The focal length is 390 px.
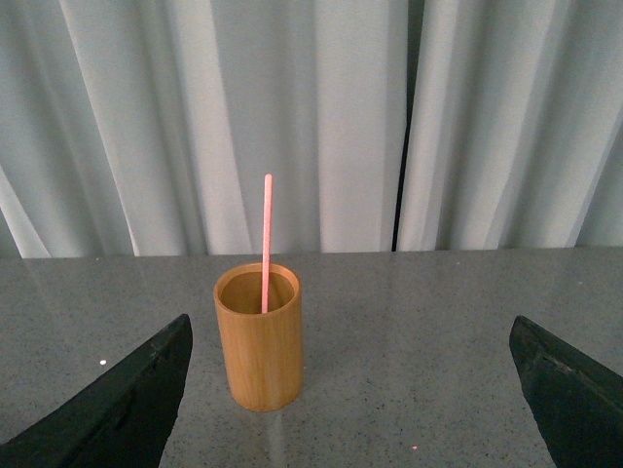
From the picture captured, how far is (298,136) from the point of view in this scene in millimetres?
592

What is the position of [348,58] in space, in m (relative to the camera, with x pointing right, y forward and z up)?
(0.046, 0.499, 0.233)

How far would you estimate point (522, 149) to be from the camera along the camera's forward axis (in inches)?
22.35

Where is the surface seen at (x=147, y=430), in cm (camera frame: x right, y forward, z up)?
(-3.4, 7.9, -3.9)

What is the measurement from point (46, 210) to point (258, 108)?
384mm

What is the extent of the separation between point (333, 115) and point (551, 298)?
40.7 centimetres

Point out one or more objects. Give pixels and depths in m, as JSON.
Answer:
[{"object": "holder", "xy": [261, 356], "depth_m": 0.352}, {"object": "chopstick", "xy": [267, 245], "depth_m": 0.394}]

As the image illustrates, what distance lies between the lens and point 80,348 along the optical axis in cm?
47.8

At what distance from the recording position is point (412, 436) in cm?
37.2

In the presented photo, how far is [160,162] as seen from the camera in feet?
1.932

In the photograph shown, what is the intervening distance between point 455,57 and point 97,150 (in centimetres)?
54.5

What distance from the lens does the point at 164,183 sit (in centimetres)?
60.7

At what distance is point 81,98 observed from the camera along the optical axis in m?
0.568

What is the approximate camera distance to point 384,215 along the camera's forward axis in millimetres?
634

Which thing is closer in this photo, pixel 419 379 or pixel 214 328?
pixel 419 379

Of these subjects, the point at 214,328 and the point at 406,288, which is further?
the point at 406,288

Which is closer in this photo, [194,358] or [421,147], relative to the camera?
[194,358]

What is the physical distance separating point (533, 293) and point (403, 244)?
21.1 centimetres
